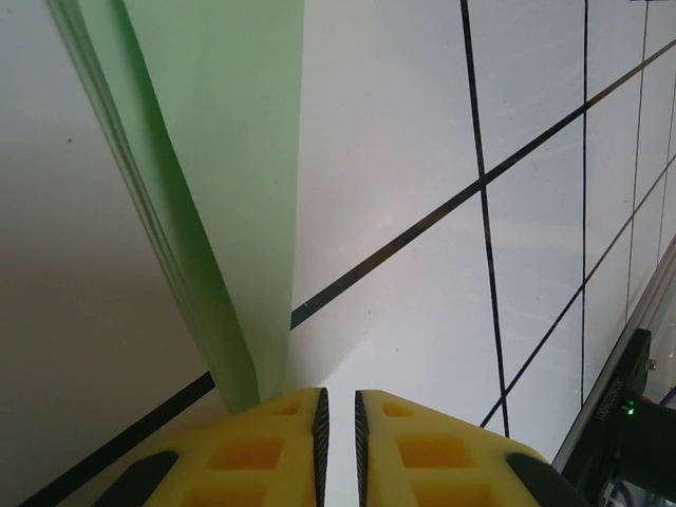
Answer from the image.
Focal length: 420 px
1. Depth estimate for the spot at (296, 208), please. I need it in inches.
Around 3.6 in.
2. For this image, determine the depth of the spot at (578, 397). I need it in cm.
Around 27.3 cm.
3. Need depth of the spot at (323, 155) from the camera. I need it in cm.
Around 9.3 cm.
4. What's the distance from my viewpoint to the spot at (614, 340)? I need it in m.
Around 0.321 m.
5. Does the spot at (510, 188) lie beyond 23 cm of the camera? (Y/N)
N.
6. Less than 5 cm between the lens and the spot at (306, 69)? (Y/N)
N.
